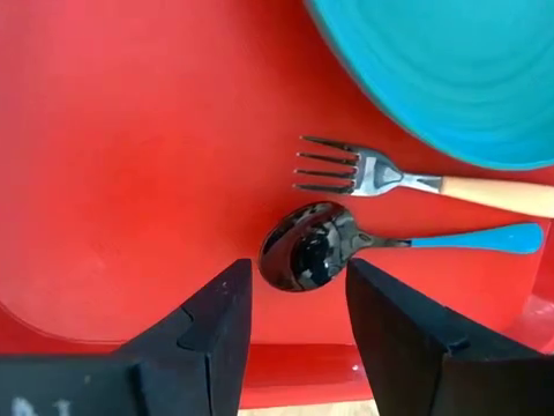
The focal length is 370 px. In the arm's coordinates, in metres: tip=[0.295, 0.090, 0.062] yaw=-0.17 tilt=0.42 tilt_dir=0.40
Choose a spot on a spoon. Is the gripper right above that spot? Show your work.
Spoon: pixel (317, 245)
Going straight down, the gripper lands at: (247, 239)
Gap right in the picture ≈ 0.028 m
Gap up in the picture ≈ -0.002 m
Picture right, in the arm's axes = (cos(yaw), sin(yaw)) = (cos(-0.17), sin(-0.17)) = (0.986, -0.169)
Picture up, in the arm's axes = (-sin(yaw), cos(yaw)) = (0.169, 0.986)
Move = gap right × picture right + gap up × picture up = 0.028 × (0.986, -0.169) + (-0.002) × (0.169, 0.986) = (0.027, -0.007) m
New position = tip + move = (0.295, 0.090) + (0.027, -0.007) = (0.322, 0.083) m
Length of the move = √(0.027² + (-0.007)²) = 0.028 m
Lined up (within 0.02 m)? 0.028 ≥ 0.02, so no
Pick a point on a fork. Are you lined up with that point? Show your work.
Fork: pixel (431, 188)
Going straight down, the gripper lands at: (247, 239)
Gap right in the picture ≈ 0.100 m
Gap up in the picture ≈ 0.020 m
Picture right, in the arm's axes = (cos(yaw), sin(yaw)) = (cos(-0.17), sin(-0.17)) = (0.986, -0.169)
Picture up, in the arm's axes = (-sin(yaw), cos(yaw)) = (0.169, 0.986)
Move = gap right × picture right + gap up × picture up = 0.100 × (0.986, -0.169) + 0.020 × (0.169, 0.986) = (0.102, 0.003) m
New position = tip + move = (0.295, 0.090) + (0.102, 0.003) = (0.397, 0.093) m
Length of the move = √(0.102² + 0.003²) = 0.102 m
Lined up (within 0.02 m)? 0.102 ≥ 0.02, so no
